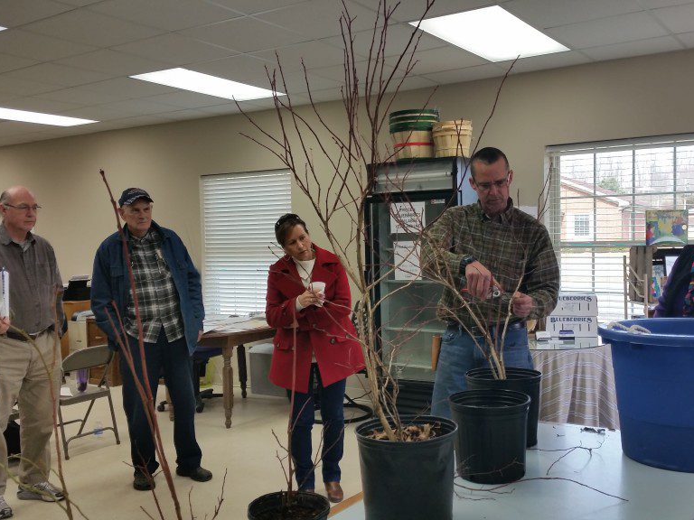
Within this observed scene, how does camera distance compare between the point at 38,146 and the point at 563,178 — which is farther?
the point at 38,146

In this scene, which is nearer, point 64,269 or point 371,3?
point 371,3

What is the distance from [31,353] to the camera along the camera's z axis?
327 cm

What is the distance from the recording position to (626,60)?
175 inches

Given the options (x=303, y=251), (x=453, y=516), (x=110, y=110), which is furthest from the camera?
(x=110, y=110)

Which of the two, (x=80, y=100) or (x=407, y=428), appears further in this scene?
(x=80, y=100)

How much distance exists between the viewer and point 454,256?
6.42ft

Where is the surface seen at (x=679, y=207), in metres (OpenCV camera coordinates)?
(2.34, -0.37, 4.43)

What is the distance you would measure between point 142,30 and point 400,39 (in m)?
1.52

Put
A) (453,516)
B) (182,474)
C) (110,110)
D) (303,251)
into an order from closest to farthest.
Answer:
(453,516) < (303,251) < (182,474) < (110,110)

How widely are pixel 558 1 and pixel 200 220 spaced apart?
4.44m

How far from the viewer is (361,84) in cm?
473

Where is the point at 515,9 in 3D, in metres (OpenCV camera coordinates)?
(0.92, -1.36, 3.47)

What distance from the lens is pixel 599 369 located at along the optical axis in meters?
3.13

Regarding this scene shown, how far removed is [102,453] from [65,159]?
178 inches

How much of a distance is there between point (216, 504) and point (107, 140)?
521 cm

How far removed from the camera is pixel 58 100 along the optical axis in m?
5.67

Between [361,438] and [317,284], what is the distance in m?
1.62

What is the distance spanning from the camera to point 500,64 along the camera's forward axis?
454cm

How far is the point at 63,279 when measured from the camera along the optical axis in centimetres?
801

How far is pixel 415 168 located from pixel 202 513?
2801mm

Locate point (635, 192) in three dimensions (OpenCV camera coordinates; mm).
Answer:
(2103, -491, 4604)

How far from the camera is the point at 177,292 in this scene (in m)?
3.41
